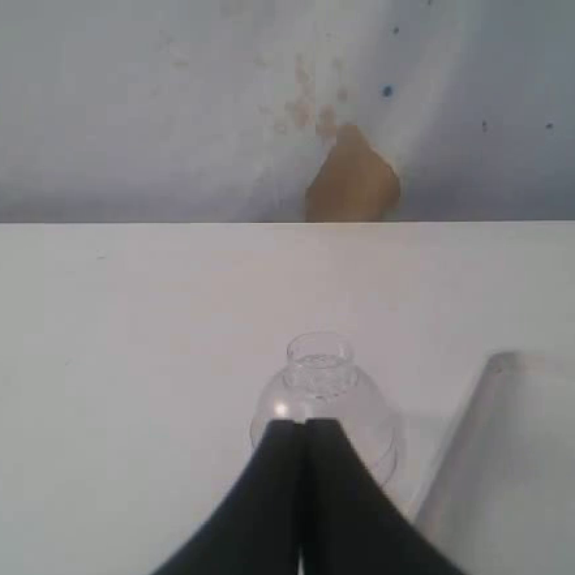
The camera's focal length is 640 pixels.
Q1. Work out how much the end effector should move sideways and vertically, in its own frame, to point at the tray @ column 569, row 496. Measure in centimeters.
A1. right 15.4, down 16.8

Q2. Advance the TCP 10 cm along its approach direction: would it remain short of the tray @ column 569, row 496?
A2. yes

